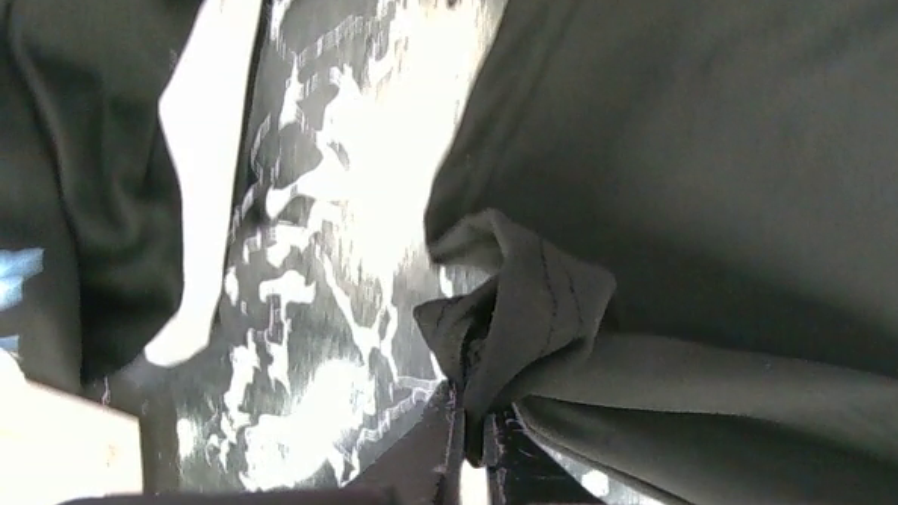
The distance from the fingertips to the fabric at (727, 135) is eleven centimetres.
